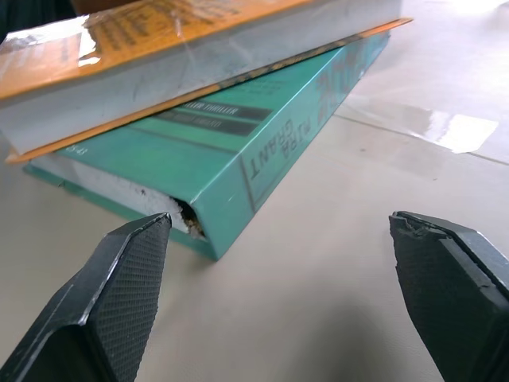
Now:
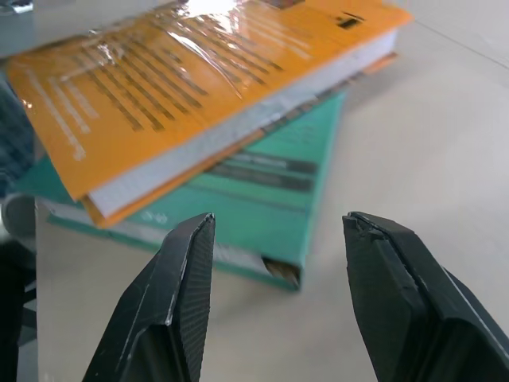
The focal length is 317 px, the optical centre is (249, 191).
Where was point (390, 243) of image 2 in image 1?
on the gripper
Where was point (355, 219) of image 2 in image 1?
on the gripper
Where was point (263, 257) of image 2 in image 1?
moved
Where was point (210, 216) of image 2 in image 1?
on the gripper
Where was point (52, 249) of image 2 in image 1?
out of view
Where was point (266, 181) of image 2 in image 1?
moved
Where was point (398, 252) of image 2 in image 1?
on the gripper
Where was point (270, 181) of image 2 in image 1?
moved
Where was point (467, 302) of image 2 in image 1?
on the gripper
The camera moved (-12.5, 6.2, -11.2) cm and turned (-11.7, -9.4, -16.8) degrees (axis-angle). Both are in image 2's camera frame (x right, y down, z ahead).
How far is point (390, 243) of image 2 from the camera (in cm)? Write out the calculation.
In image 1: it moves with the camera, so can't triangulate
Estimated depth ≈ 7.3 cm
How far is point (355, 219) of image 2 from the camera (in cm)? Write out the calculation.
In image 1: it moves with the camera, so can't triangulate
Estimated depth ≈ 9.1 cm
